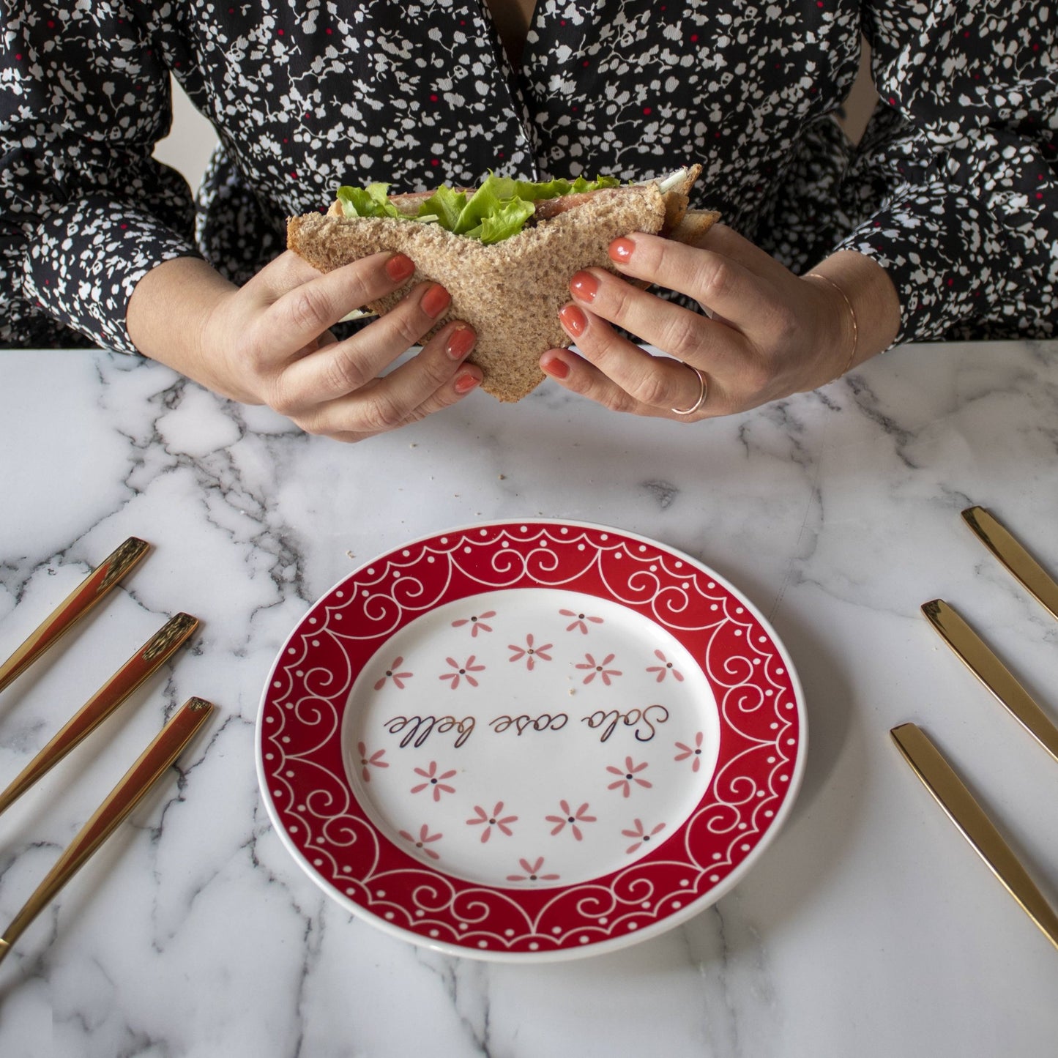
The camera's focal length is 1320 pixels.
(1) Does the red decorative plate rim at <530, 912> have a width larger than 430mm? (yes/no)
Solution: no
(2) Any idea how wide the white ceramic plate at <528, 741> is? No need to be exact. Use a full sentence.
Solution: The physical width of the white ceramic plate at <528, 741> comes out to 203mm.
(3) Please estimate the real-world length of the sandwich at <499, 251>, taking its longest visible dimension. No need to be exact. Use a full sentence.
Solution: The real-world length of the sandwich at <499, 251> comes to approximately 171mm.
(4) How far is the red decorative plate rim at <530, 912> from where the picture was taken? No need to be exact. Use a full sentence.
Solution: The camera is separated from the red decorative plate rim at <530, 912> by 450mm.
